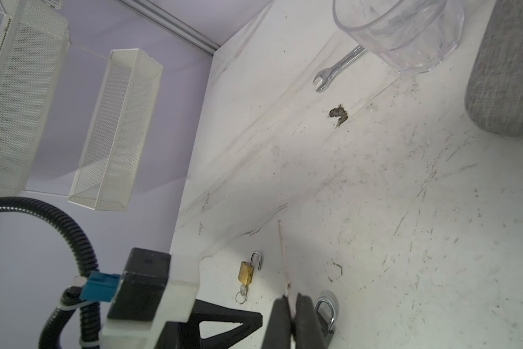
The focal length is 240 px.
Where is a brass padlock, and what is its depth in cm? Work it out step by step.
Location: (245, 275)
Edge pixels: (235, 299), (257, 251)
Apparent size = √((257 - 235)² + (299 - 251)²) = 53 px
Physical size ≈ 8.3 cm
Depth = focal length · physical size / apparent size = 240 · 8.3 / 53 = 37.6 cm
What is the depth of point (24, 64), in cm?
43.0
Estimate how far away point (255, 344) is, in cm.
31.9
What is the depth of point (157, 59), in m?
0.672
